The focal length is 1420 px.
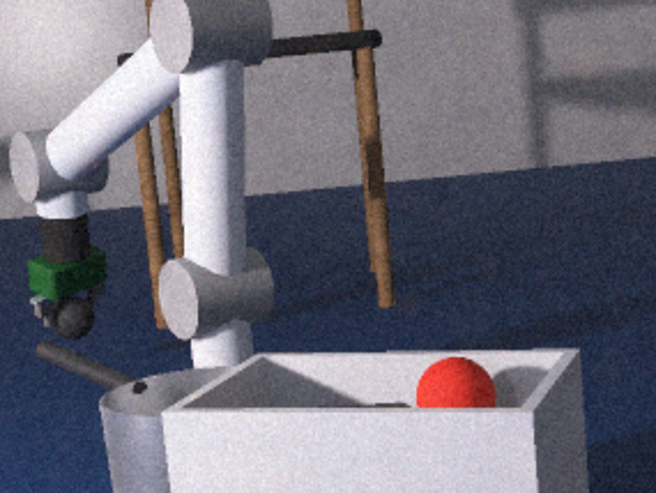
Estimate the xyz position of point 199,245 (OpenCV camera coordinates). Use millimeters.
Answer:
(-150, -1, 1664)

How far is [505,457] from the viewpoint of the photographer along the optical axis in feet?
3.416

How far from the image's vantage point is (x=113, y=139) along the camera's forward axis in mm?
1825

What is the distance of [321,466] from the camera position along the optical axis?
1093mm

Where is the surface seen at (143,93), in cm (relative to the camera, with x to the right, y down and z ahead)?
(-22.0, -18.3, 171.4)

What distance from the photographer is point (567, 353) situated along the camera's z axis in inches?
47.28

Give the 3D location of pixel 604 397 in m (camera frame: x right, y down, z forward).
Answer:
(0.330, 0.180, 1.699)

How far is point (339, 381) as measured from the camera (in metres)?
1.282

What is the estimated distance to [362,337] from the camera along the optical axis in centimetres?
217.8

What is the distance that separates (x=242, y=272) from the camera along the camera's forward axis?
1.687 meters

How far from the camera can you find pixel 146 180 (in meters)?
2.375

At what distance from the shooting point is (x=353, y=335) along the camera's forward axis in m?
2.202
